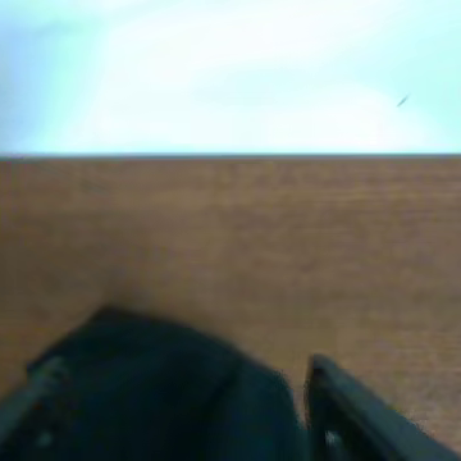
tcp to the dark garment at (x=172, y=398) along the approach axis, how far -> 33 millimetres or so.
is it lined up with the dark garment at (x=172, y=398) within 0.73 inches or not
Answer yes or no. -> no
